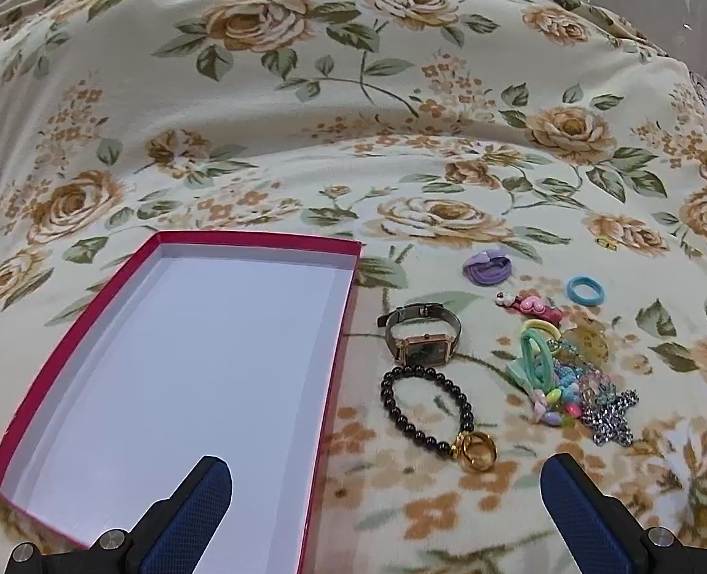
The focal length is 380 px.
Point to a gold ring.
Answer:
[479,451]

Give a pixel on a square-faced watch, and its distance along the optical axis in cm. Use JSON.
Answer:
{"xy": [421, 334], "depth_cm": 27.1}

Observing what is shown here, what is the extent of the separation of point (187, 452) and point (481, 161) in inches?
21.72

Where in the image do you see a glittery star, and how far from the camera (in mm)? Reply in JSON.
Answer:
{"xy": [612, 415], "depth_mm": 200}

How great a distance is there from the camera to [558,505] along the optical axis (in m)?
0.08

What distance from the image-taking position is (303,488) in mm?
181

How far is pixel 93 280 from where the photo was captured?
359 millimetres

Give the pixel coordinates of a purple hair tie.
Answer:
[487, 267]

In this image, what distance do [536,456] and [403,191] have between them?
0.36 metres

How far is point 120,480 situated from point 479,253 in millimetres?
336

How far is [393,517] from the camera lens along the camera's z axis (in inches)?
6.36

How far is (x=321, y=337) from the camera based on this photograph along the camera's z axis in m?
0.28

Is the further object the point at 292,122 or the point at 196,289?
the point at 292,122

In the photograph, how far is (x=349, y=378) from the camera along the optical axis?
0.24m

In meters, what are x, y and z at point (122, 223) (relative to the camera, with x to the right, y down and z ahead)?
(-0.321, -0.100, 0.453)

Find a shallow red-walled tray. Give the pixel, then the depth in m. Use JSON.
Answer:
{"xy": [74, 359], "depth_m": 0.234}

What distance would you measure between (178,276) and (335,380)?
7.68 inches

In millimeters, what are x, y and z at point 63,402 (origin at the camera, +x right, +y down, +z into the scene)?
(-221, 73, 213)

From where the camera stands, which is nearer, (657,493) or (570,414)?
(657,493)

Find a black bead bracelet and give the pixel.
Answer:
(424, 415)

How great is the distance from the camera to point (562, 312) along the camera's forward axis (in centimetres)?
29.4

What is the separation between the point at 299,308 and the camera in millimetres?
302

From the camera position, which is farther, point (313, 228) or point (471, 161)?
point (471, 161)
